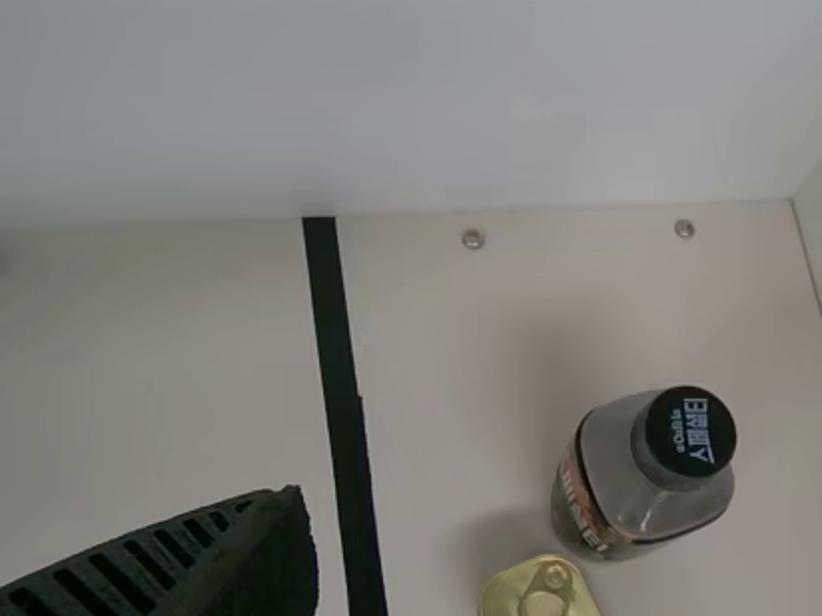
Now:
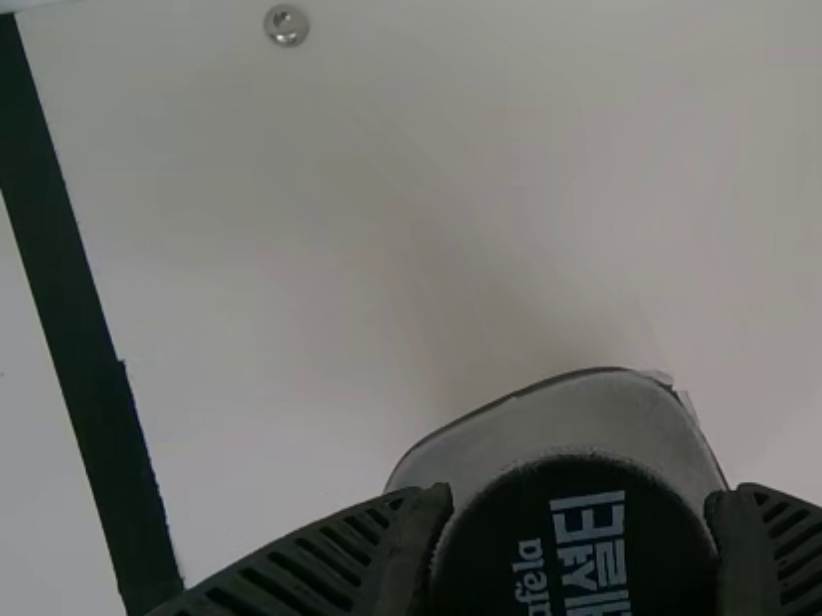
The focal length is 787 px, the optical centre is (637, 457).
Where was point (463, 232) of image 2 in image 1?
[555, 352]
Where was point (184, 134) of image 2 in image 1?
[413, 284]
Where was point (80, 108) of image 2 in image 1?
[361, 266]
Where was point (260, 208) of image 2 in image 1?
[448, 326]
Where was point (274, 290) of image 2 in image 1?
[450, 368]
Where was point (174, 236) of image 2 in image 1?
[400, 334]
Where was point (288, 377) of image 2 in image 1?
[451, 415]
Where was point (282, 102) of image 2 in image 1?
[466, 275]
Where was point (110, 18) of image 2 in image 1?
[384, 226]
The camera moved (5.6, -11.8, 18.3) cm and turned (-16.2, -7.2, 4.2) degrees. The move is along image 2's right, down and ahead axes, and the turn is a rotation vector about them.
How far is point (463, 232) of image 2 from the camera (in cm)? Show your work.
Match in image 1: (555, 352)
Lens distortion: small
Corrected for the turn = (555, 352) rotated by (16.2, 7.2, -4.2) degrees = (635, 115)
Disparity in x = 635 − 463 = 172 px
Pixels from centre = 635 − 637 = -2 px
Depth = (focal length × move right − pixels from centre × move ahead) / disparity = (787 × 5.6 − (-2) × 18.3) / 172 = (4407.2 − (-36.6)) / 172 = 4443.8 / 172 = 25.8 cm
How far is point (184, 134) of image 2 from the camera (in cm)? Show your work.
Match in image 1: (413, 284)
Lens distortion: small
Corrected for the turn = (413, 284) rotated by (16.2, 7.2, -4.2) degrees = (478, 53)
Disparity in x = 478 − 184 = 294 px
Pixels from centre = 478 − 637 = -159 px
Depth = (focal length × move right − pixels from centre × move ahead) / disparity = (787 × 5.6 − (-159) × 18.3) / 294 = (4407.2 − (-2909.7)) / 294 = 7316.9 / 294 = 24.9 cm
